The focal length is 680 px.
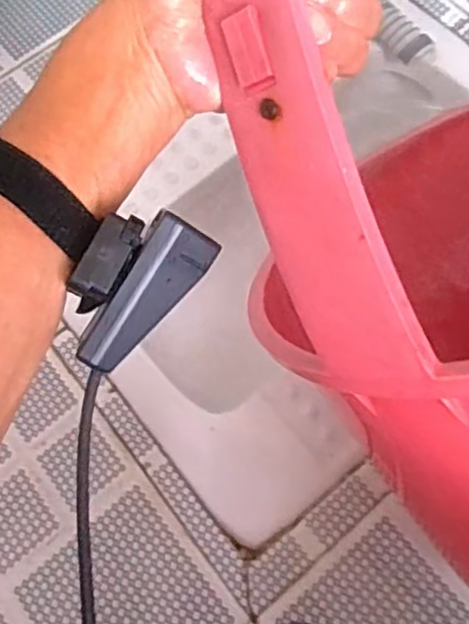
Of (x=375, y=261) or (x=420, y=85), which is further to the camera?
(x=420, y=85)

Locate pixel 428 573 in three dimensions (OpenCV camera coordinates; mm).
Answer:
(154, 207, 595)

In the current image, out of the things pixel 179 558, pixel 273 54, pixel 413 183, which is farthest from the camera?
pixel 179 558

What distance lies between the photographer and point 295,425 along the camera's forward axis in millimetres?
626

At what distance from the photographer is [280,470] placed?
620mm

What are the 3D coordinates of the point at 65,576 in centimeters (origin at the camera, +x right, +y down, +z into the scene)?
(-14.3, 21.9, 59.1)

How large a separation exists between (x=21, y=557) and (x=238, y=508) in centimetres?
19.0

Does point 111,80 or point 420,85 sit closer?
point 111,80

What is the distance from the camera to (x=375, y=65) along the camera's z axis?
2.576ft

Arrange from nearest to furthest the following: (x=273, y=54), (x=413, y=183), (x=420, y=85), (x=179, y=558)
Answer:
(x=273, y=54) → (x=413, y=183) → (x=179, y=558) → (x=420, y=85)

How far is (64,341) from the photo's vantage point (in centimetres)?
64.9

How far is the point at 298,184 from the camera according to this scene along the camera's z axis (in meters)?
0.278

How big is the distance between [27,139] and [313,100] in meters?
0.115

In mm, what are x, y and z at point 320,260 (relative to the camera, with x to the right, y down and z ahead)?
(36, -23, 288)

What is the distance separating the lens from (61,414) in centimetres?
62.9

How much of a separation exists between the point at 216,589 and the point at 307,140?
441 millimetres

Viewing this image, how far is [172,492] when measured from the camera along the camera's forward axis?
615 millimetres

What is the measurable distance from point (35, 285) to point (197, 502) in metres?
0.399

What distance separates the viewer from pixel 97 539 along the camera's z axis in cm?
59.9

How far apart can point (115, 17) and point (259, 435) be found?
0.429 meters

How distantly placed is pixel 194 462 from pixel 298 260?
1.203ft

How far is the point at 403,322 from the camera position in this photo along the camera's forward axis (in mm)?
281
